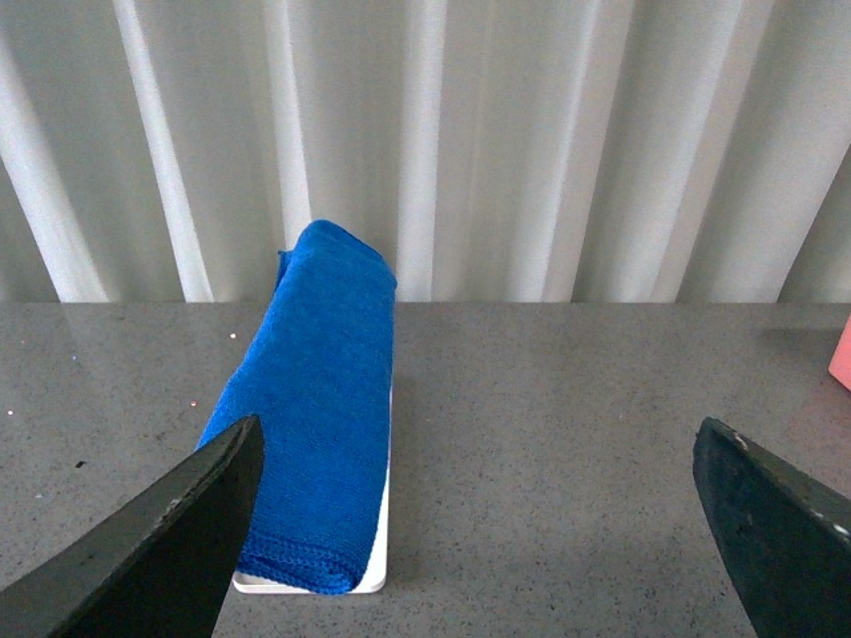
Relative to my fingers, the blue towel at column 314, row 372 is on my left.
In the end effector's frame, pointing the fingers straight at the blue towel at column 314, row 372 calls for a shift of 7cm left and 10cm down.
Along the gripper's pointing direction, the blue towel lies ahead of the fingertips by 16cm.
